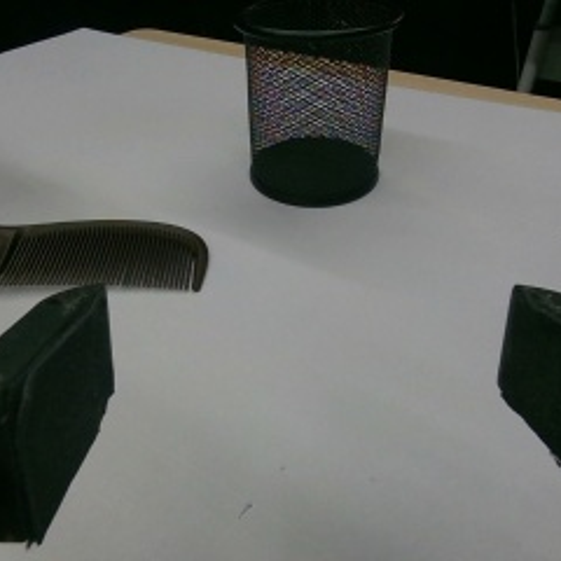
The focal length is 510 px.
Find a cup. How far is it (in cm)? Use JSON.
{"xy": [319, 40], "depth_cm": 23.8}
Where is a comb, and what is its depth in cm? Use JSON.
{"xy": [136, 253], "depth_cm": 26.8}
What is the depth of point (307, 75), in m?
0.253
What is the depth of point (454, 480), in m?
0.172
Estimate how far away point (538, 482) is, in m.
0.170
